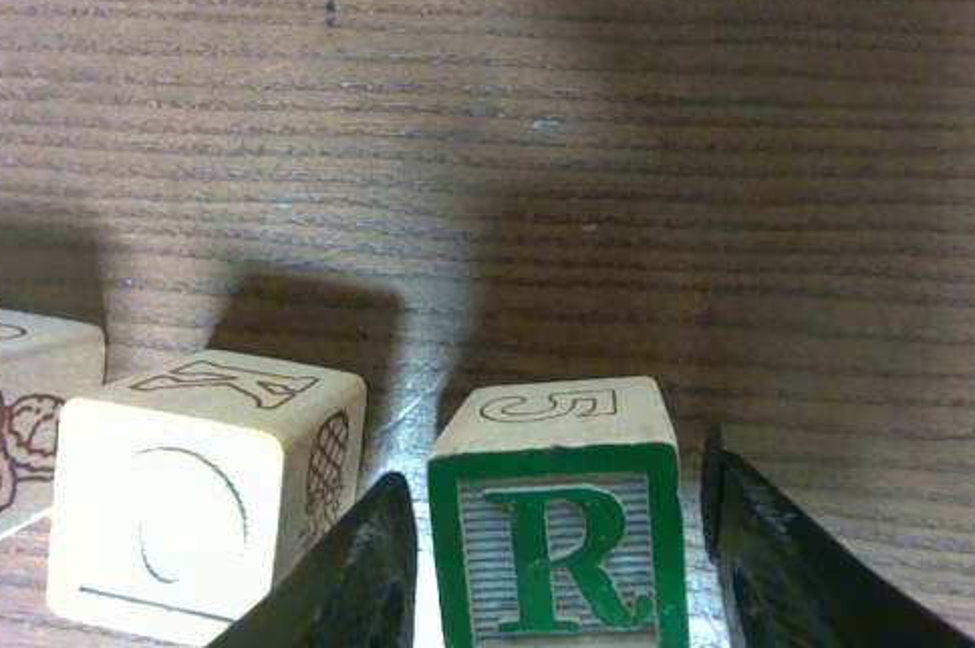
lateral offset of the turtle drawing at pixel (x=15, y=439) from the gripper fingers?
left: 7.7 centimetres
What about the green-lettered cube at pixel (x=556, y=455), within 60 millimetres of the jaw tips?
yes
